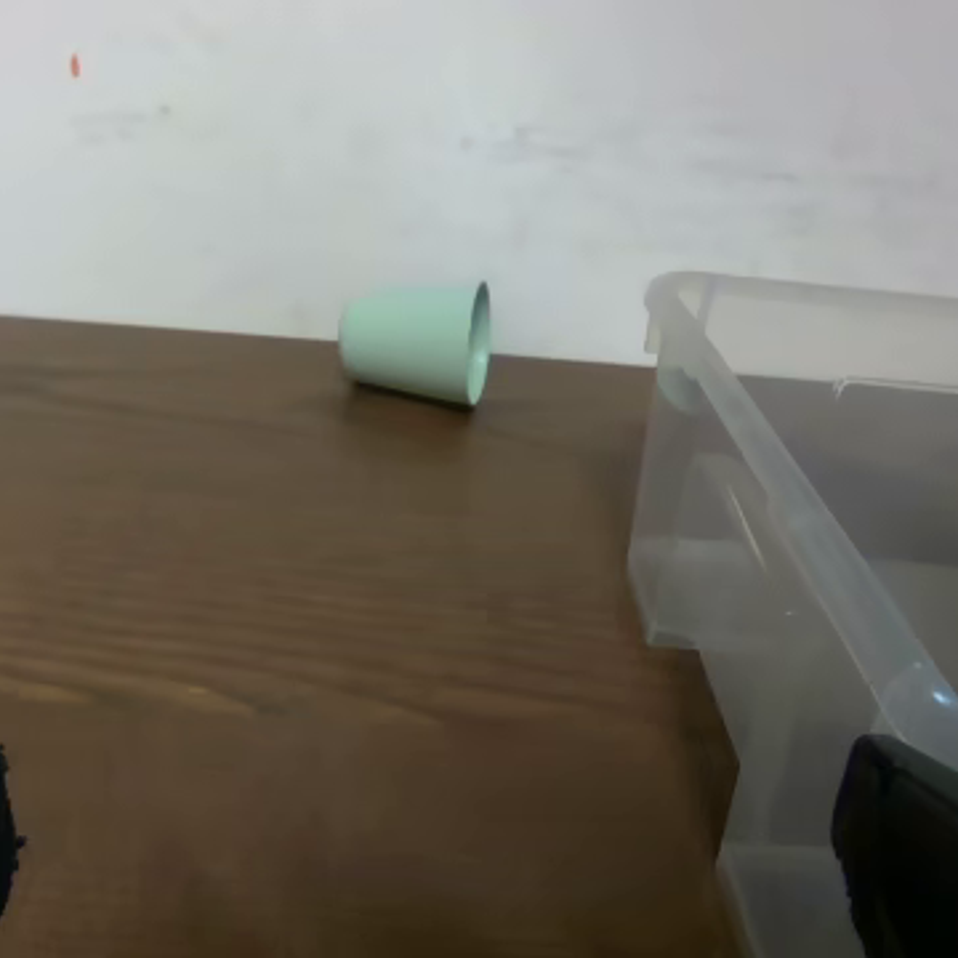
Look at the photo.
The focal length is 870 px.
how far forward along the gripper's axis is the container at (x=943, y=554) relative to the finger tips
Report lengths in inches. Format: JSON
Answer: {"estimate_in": 11.4}
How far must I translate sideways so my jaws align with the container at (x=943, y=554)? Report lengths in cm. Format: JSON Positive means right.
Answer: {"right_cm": 26.1}
